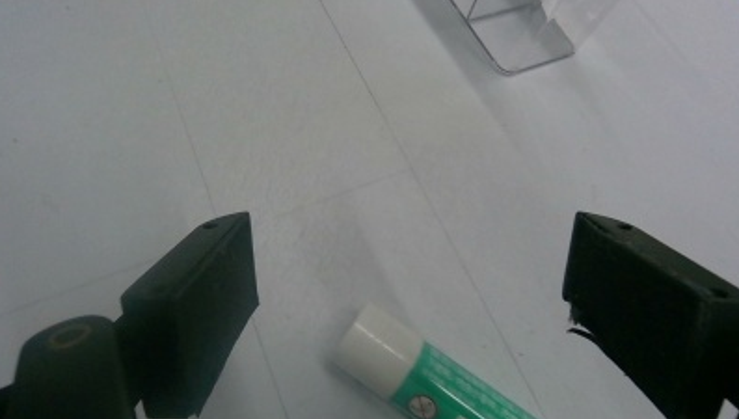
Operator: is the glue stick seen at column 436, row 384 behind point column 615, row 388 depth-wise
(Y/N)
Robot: N
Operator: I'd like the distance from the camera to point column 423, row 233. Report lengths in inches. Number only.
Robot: 7.5
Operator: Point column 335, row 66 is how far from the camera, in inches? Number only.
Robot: 8.6
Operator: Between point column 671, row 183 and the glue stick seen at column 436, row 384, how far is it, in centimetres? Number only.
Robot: 18.3
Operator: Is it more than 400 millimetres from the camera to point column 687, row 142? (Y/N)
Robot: N
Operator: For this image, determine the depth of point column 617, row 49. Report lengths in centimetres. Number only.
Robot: 25.5
